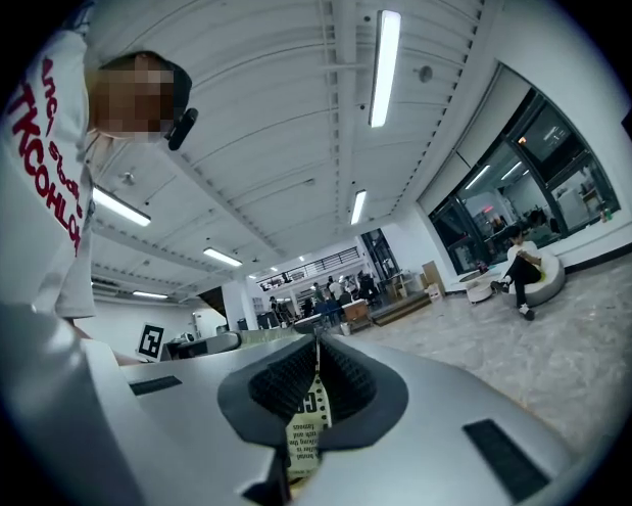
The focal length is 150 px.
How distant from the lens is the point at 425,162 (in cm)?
247.9

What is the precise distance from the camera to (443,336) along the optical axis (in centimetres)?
150.7

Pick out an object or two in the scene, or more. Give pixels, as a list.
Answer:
- printed slip (305, 424)

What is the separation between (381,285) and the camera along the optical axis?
5000 millimetres

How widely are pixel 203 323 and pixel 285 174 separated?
16.964 feet

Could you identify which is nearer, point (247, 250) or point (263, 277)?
point (247, 250)

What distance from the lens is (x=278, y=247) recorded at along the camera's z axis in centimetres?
423.6

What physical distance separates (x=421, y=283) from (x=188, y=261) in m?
6.352

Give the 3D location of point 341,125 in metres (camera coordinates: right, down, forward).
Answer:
(0.303, -1.574, 1.563)

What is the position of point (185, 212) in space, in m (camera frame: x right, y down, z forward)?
(-2.088, -0.667, 1.994)

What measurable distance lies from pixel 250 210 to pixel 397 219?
4.081 m

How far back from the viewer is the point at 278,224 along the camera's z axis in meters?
3.273

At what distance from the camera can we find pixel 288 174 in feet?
7.033

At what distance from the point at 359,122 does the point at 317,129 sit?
582 millimetres

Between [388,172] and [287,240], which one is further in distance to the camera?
[287,240]

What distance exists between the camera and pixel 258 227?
3.131m

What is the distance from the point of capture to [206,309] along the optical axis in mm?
4382
